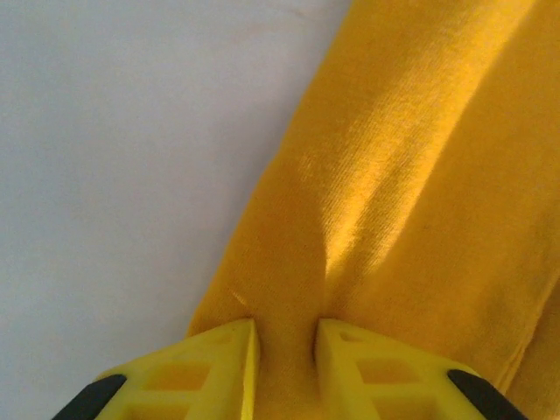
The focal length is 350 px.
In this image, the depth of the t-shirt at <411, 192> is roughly 3.2 inches.
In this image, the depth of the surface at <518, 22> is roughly 3.1 inches.
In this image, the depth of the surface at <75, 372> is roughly 3.6 inches.
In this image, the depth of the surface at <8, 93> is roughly 3.0 inches.
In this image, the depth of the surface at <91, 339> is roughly 3.5 inches.
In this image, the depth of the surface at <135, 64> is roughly 3.0 inches.
